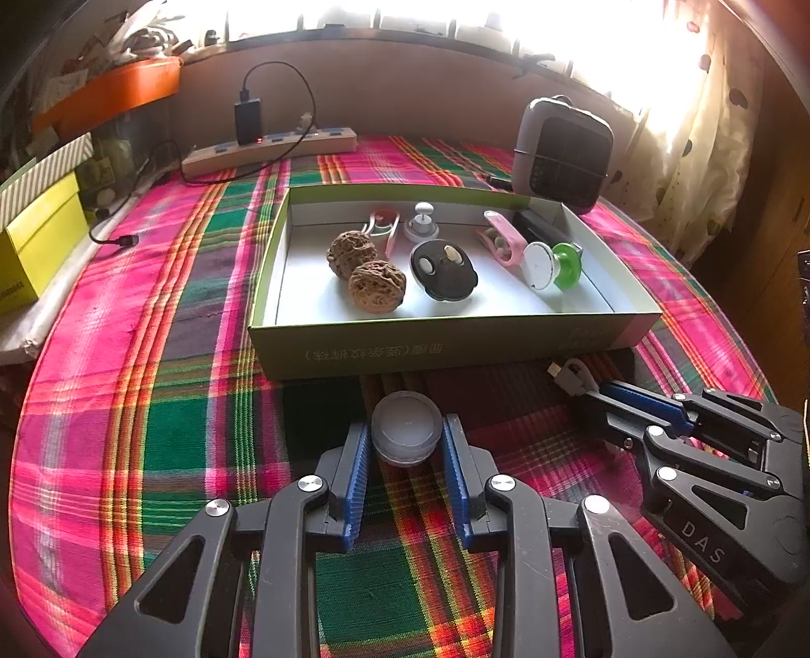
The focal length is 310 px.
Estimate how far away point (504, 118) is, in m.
0.490
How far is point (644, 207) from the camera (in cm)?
58.3
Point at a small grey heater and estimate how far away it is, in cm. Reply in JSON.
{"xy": [561, 152], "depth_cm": 26.1}
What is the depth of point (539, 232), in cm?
22.0
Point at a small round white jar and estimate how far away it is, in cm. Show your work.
Position in the image: (407, 426)
Opposite edges: (406, 391), (406, 467)
Span in the image = 467 − 391 = 76 px
True span ≈ 3.0 cm
Distance from the camera = focal length × true span / span in the image = 310 × 3.0 / 76 = 12.2 cm
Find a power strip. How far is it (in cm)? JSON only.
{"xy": [268, 150], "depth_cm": 33.2}
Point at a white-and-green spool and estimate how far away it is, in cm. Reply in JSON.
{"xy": [552, 259], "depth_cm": 17.7}
